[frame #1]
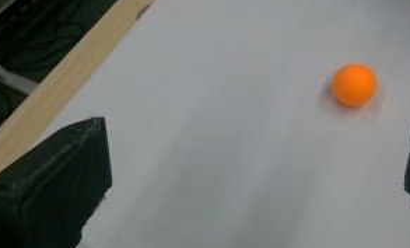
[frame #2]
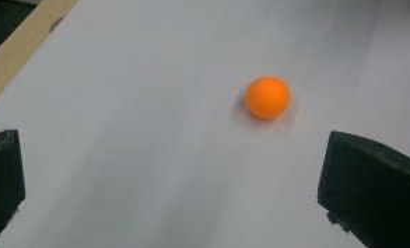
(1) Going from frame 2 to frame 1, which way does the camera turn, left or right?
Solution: Left
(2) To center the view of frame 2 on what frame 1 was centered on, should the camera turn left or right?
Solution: Left
